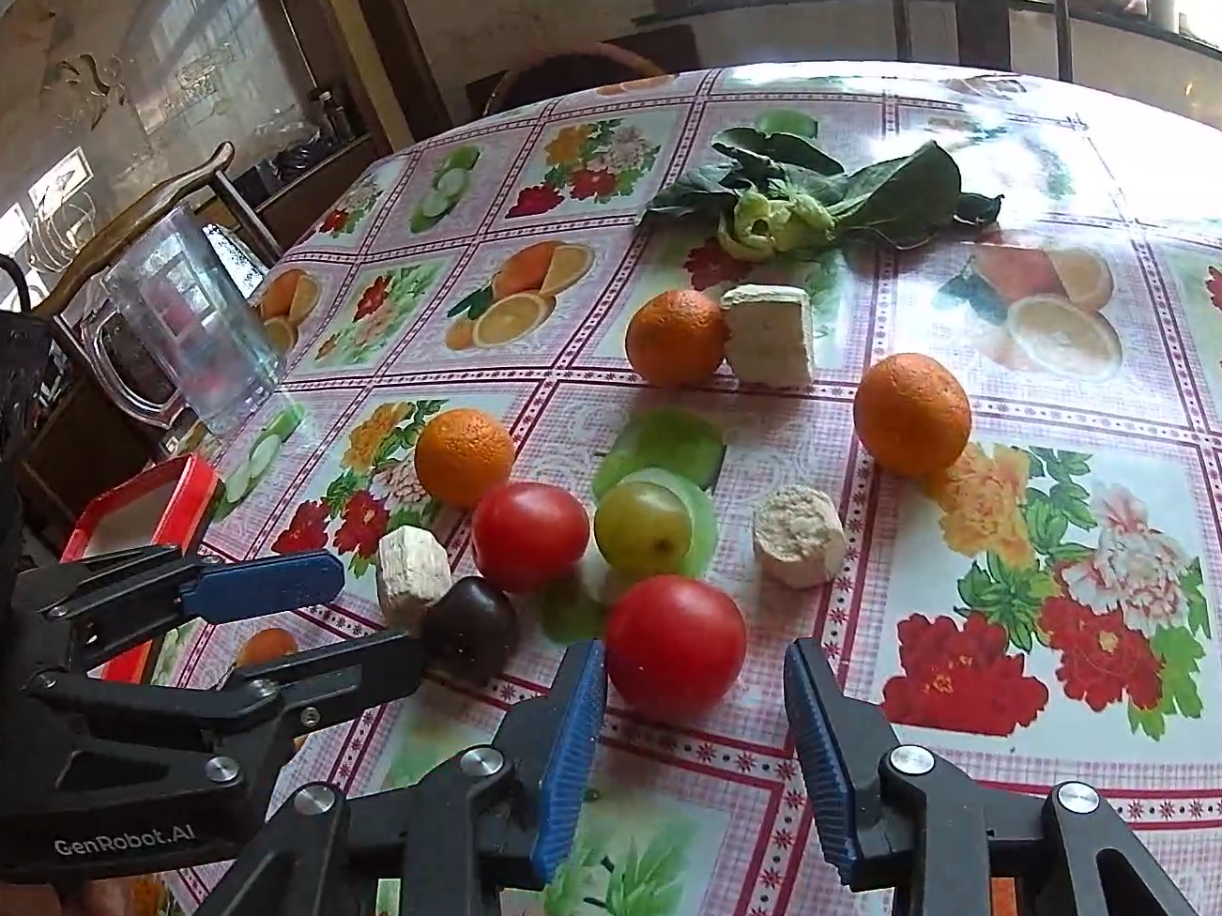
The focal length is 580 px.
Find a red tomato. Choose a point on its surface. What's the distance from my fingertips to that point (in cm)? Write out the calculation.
Where the fingertips would meet: pixel (697, 661), depth ≈ 12.9 cm
Red tomato: pixel (674, 638), depth ≈ 11.6 cm
Forward = object depth - fingertip depth = 11.6 - 12.9 = -1.3 cm
Right of the fingertips ≈ -0.5 cm
Down from the fingertips ≈ -0.9 cm
Distance = sqrt(forward^2 + right^2 + down^2) = sqrt((-1.3)^2 + (-0.5)^2 + (-0.9)^2) = 1.7 cm
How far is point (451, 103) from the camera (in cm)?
142.7
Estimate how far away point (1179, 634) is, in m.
0.109
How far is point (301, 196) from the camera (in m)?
1.028
